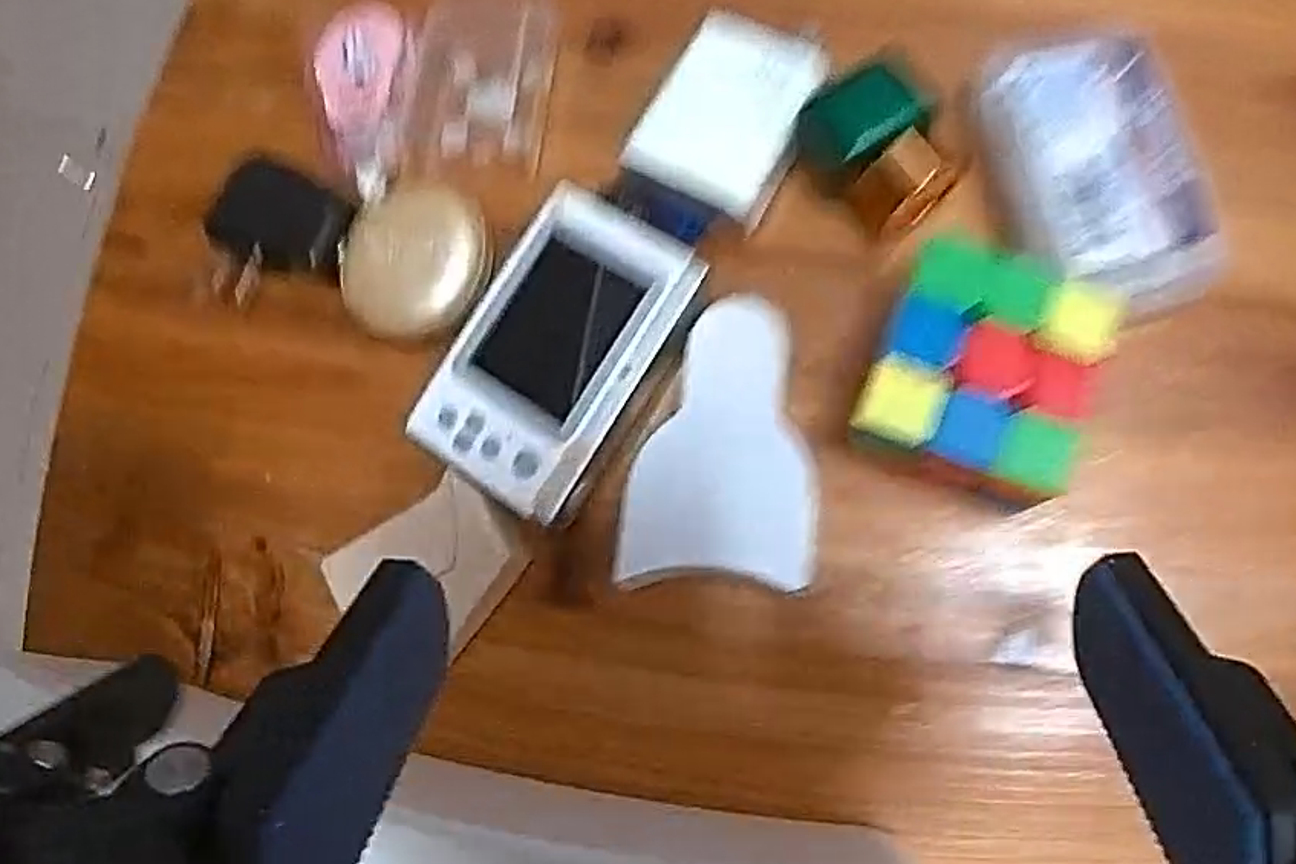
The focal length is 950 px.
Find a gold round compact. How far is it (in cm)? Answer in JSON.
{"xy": [416, 259], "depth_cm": 28.4}
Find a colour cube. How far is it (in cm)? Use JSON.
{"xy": [984, 370], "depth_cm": 22.3}
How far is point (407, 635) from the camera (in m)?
0.100
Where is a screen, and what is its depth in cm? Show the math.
Position in the image: (556, 370)
Edge pixels: (515, 393), (603, 263)
Size in pixels = √((603 - 515)² + (393 - 263)²) = 157 px
Physical size ≈ 4.5 cm
Distance = focal length · physical size / size in pixels = 950 · 4.5 / 157 = 27.2 cm
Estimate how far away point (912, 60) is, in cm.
30.7
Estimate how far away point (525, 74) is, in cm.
31.5
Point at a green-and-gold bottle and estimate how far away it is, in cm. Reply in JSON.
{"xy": [880, 138], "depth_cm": 26.1}
